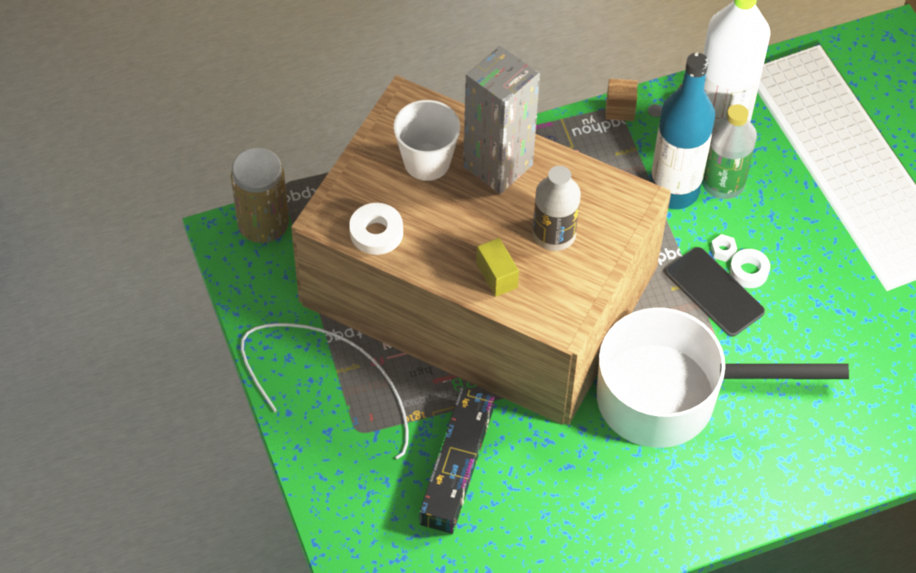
The depth of the pot at (675,376) is 9 feet.
A string stretched from the block at (621,99) to the nut at (726,243) would measure 1 foot.
Point (671,311) lies at a distance from point (41,289) of about 5 feet.
distance from point (675,336) to point (617,155) is roughly 1 foot
